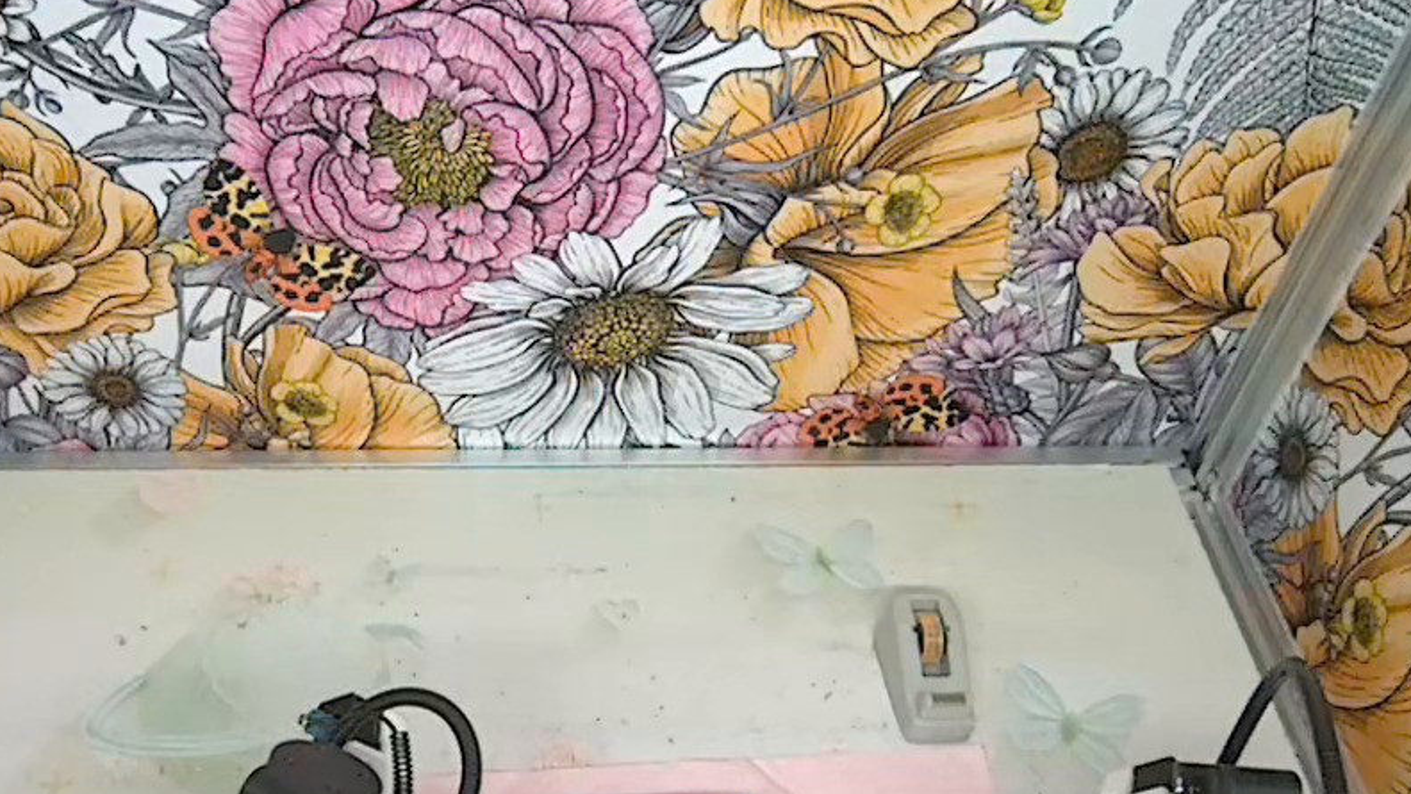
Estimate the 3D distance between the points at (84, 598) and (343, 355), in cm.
30.7
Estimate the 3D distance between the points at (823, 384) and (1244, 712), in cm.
54.5
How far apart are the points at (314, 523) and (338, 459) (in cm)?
9.6
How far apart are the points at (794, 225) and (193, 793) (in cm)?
65.5
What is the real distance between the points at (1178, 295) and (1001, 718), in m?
0.407
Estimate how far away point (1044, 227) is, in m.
1.111
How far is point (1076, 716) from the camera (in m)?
1.070
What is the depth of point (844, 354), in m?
1.206
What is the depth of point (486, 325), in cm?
117.2
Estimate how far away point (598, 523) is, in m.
1.217
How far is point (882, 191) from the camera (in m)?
1.083
